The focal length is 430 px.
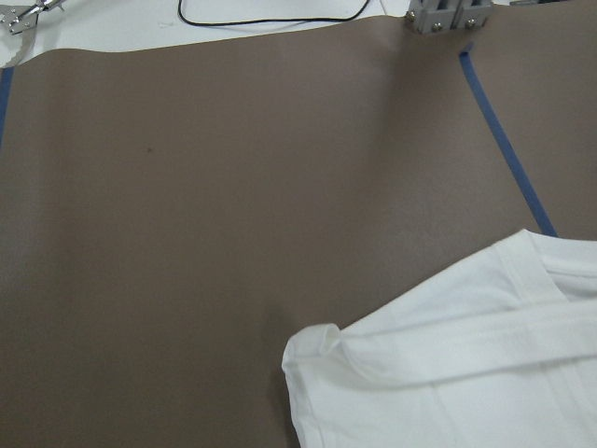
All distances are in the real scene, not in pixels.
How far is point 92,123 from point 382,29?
0.891 ft

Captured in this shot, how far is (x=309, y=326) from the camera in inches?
10.87

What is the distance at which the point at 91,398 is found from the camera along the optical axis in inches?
10.07

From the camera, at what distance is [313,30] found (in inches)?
15.98

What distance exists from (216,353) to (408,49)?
31.0 cm

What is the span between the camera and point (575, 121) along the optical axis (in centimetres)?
35.7

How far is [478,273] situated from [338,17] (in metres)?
0.428

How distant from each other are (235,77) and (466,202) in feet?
0.720

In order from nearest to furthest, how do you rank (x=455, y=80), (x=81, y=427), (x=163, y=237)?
(x=81, y=427) → (x=163, y=237) → (x=455, y=80)

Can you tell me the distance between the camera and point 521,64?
1.270ft

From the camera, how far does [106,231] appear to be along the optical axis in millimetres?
308

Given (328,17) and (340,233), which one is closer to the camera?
(340,233)

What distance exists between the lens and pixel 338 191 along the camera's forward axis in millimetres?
324

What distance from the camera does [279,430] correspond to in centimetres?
24.8

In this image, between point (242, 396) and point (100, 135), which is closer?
point (242, 396)

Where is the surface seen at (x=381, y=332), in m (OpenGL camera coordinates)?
(0.052, -0.067, -0.273)

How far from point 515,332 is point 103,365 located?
0.257 m

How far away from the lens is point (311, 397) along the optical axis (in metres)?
0.255

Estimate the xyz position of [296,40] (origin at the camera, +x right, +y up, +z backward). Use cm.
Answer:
(-0.3, 17.1, -40.0)

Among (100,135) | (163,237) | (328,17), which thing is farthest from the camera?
(328,17)

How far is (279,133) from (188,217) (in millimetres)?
101

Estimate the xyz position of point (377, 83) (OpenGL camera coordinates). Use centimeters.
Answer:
(6.8, 12.4, -37.6)
